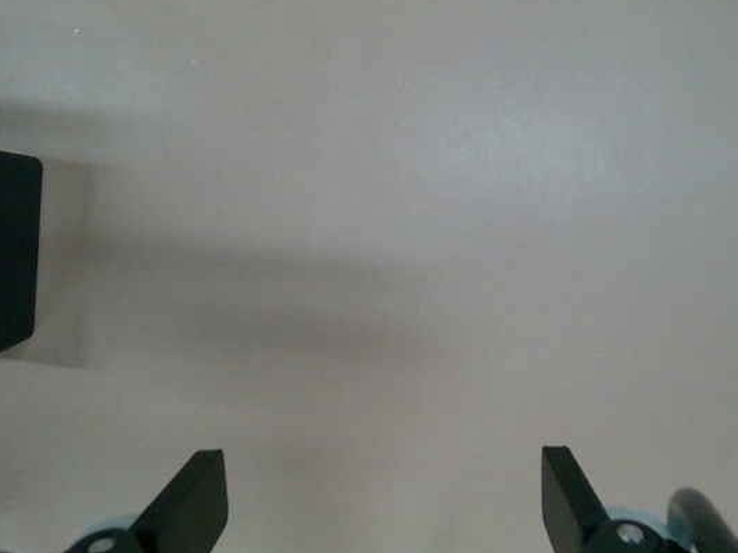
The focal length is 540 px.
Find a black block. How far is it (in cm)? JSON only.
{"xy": [7, 179], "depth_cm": 56.0}
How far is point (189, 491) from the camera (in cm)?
12.6
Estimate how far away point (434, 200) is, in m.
0.62
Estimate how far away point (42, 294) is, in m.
0.65
